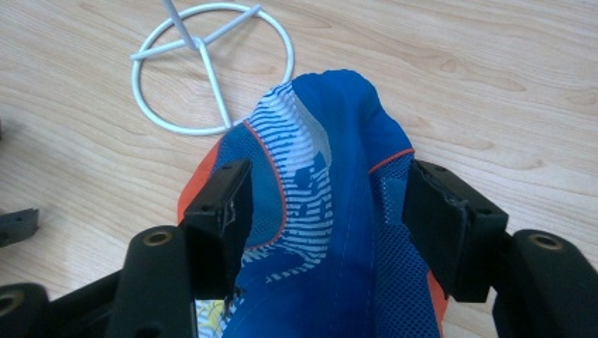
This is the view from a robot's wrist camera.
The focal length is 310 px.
pixel (143, 224) range from camera:
21.4cm
closer to viewer pixel (140, 211) vs pixel (206, 76):
pixel (140, 211)
pixel (459, 38) depth estimate:
25.6cm
pixel (446, 273) distance from viewpoint:
7.8cm
pixel (126, 88) depth value:
25.9cm
viewer distance to pixel (113, 265):
20.5cm
